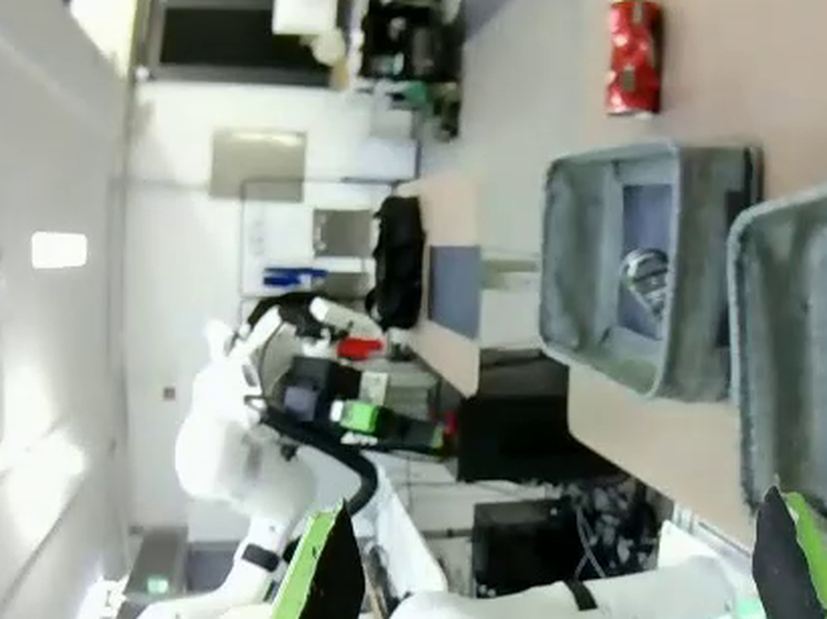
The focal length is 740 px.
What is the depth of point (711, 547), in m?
0.877
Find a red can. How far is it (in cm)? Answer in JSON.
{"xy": [634, 51], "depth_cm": 73.0}
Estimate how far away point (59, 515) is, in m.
3.805
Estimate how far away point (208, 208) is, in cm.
571.2
